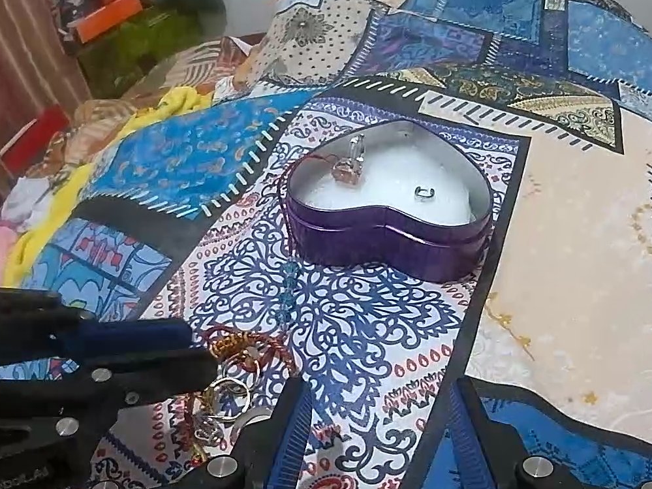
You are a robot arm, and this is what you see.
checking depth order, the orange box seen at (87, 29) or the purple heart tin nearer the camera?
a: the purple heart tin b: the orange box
a

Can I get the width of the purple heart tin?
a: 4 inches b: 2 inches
a

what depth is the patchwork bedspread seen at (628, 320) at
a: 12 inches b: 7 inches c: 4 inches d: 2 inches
b

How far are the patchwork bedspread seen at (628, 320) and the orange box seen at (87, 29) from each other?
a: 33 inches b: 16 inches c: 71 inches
c

